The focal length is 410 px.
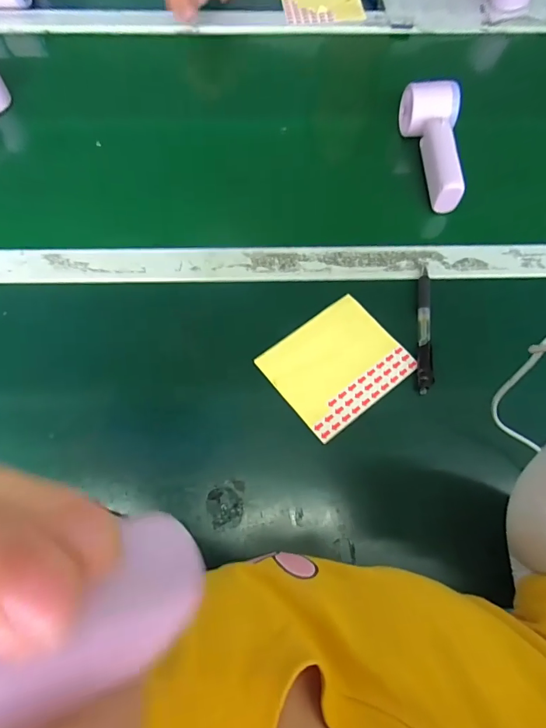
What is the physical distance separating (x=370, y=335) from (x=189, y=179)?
0.40 metres

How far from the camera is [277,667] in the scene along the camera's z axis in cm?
19.4

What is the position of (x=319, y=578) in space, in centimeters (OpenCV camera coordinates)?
(2.9, 13.3, 25.3)

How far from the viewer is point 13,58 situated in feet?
2.13

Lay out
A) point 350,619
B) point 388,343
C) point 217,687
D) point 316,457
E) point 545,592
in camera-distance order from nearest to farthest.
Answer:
point 217,687 → point 350,619 → point 545,592 → point 388,343 → point 316,457

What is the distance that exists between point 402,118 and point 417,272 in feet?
0.74

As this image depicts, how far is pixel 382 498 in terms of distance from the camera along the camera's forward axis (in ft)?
1.57

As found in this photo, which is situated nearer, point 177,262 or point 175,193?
point 177,262

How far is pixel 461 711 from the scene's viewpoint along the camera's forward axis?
0.17 meters

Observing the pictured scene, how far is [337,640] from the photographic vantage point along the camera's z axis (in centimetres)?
21.1

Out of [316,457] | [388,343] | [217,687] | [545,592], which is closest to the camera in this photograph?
[217,687]

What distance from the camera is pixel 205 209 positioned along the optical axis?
62.8cm

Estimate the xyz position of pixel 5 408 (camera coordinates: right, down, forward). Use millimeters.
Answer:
(-454, 75, 693)

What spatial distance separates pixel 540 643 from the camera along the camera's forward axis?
21.0 cm

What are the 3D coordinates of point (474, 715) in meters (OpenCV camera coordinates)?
(0.084, 0.146, 0.169)

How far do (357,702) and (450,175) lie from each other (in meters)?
0.46

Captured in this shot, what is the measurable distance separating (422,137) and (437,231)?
0.11 metres

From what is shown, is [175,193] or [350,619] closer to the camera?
[350,619]

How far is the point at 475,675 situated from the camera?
184 mm

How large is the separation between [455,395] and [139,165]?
1.709 feet

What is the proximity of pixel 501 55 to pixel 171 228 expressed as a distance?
0.62m

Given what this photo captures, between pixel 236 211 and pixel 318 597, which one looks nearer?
pixel 318 597

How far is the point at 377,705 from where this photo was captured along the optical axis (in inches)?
7.11
